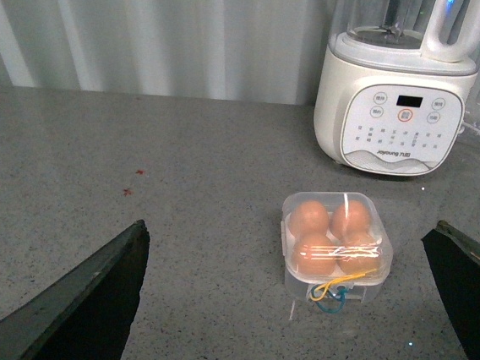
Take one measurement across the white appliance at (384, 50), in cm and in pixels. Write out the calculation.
Actual size ≈ 19.7 cm
Endpoints: (328, 39), (476, 70)
Size in pixels = √((476 − 328)² + (70 − 39)²) = 151 px
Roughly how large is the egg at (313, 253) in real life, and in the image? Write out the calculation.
Actual size ≈ 3.9 cm
Endpoints: (313, 232), (313, 275)
Size in pixels = 275 − 232 = 43 px
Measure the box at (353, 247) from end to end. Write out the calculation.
Actual size ≈ 10.4 cm
Endpoints: (283, 246), (392, 248)
Size in pixels = √((392 − 283)² + (248 − 246)²) = 109 px
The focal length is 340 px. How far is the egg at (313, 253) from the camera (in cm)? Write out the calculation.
Distance = focal length × actual size ÷ size in pixels = 340 × 3.9 ÷ 43 = 30.8 cm
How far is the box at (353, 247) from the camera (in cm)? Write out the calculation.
Distance = focal length × actual size ÷ size in pixels = 340 × 10.4 ÷ 109 = 32.4 cm
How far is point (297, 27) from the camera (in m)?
0.64
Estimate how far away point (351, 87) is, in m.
0.44
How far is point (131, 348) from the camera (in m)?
0.27
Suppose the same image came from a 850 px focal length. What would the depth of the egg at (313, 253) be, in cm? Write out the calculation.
Distance = focal length × actual size ÷ size in pixels = 850 × 3.9 ÷ 43 = 77.1 cm
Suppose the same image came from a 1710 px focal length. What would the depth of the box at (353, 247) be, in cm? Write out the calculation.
Distance = focal length × actual size ÷ size in pixels = 1710 × 10.4 ÷ 109 = 163.2 cm
